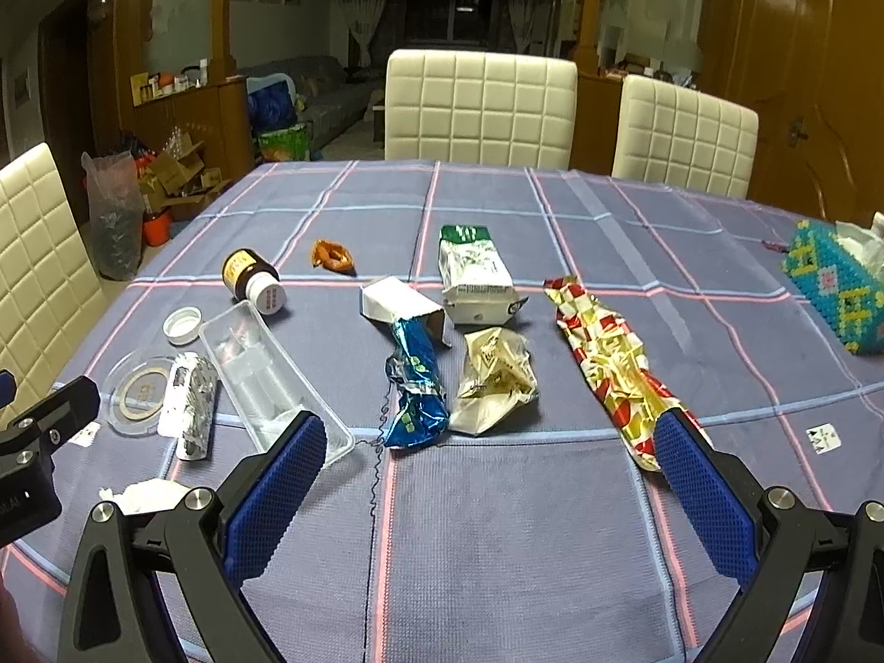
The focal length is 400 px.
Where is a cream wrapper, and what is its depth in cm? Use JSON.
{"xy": [497, 387], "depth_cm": 24.9}
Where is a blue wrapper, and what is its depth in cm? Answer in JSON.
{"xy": [417, 390], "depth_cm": 23.7}
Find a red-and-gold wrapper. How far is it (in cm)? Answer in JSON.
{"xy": [614, 351], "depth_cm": 30.6}
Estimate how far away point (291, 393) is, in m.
0.253
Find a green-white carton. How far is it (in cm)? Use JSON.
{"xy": [475, 274], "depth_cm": 32.5}
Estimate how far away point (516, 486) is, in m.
0.218
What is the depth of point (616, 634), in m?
0.145
